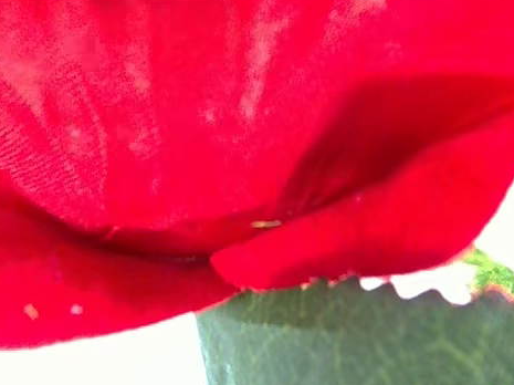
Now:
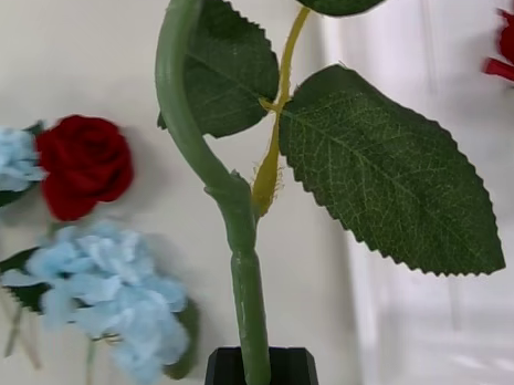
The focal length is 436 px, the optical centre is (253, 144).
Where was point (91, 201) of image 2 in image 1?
out of view
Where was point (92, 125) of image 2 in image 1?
out of view
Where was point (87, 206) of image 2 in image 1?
out of view
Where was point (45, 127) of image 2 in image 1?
out of view
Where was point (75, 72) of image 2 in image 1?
out of view
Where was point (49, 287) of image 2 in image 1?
out of view
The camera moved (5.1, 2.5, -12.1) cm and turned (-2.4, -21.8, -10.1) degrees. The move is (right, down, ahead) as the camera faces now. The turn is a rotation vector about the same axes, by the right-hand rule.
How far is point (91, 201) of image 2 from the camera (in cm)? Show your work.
Same point in image 1: out of view, so can't triangulate
Depth by eye ≈ 39.4 cm
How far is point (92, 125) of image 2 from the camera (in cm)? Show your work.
Same point in image 1: out of view, so can't triangulate
Depth by eye ≈ 39.4 cm
